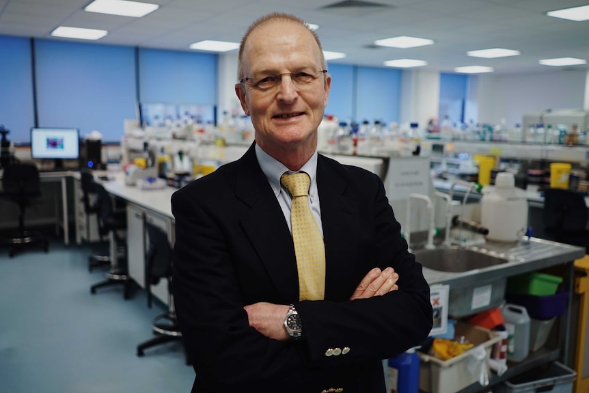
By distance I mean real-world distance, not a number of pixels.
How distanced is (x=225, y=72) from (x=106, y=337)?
6.24m

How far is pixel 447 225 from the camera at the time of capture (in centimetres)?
241

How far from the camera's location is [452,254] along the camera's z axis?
7.82 feet

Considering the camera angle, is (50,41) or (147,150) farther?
(50,41)

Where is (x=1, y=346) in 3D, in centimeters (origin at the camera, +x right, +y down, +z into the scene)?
(-191, 98, 312)

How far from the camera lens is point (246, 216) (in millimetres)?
1024

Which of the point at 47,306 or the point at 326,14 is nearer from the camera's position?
the point at 47,306

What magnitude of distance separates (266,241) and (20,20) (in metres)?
6.15

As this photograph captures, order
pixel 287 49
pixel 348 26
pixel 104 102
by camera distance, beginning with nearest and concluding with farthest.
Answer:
pixel 287 49 → pixel 348 26 → pixel 104 102

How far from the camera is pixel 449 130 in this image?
6.14 m

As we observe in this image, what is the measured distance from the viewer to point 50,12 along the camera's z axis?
535 centimetres

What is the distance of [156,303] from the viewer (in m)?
3.92

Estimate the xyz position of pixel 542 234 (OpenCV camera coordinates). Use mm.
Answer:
(2346, 356, 4535)

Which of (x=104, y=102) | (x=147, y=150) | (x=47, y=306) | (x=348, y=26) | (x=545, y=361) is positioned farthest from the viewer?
(x=104, y=102)

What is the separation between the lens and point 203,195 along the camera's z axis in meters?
1.03

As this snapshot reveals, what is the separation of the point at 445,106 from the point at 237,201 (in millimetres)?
12022

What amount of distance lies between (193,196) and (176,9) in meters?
4.78

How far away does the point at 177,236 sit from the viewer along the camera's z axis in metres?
1.06

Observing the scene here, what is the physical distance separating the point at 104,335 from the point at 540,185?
14.0 ft

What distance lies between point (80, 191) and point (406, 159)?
4495 mm

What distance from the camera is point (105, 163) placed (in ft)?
20.4

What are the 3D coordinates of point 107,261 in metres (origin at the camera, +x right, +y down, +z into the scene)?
(-1.89, 0.66, 4.85)

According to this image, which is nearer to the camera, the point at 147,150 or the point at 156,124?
the point at 147,150
